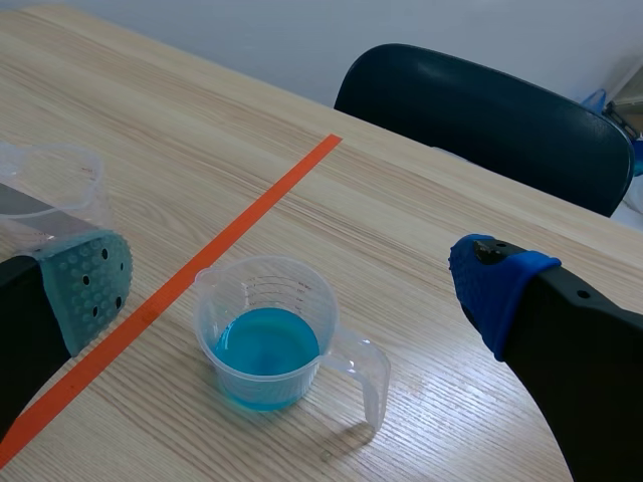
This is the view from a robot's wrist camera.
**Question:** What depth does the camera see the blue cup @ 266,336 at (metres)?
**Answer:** 0.313

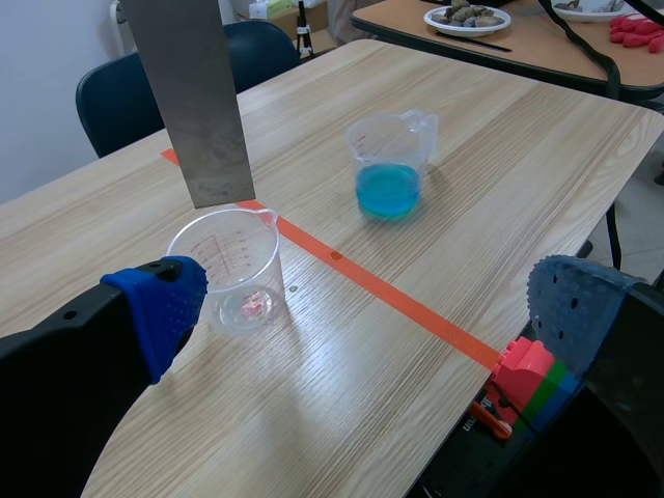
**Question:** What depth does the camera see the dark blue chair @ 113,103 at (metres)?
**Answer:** 0.657

